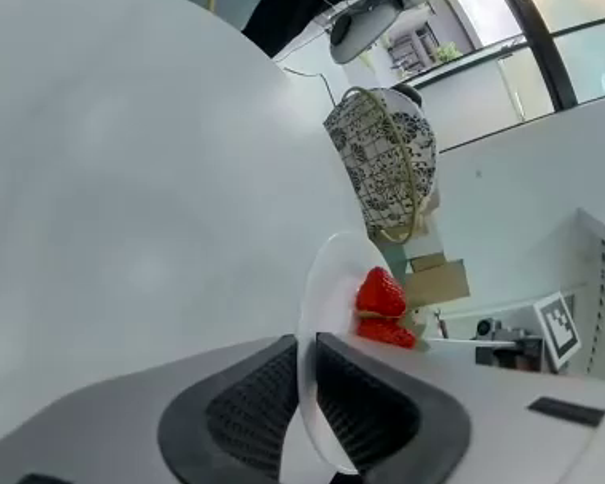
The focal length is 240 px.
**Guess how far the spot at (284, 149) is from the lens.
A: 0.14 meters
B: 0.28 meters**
B

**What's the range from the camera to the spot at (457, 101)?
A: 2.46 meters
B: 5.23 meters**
A

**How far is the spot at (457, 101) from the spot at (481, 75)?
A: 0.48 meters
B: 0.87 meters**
A

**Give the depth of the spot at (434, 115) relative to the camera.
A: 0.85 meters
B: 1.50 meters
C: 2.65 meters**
C

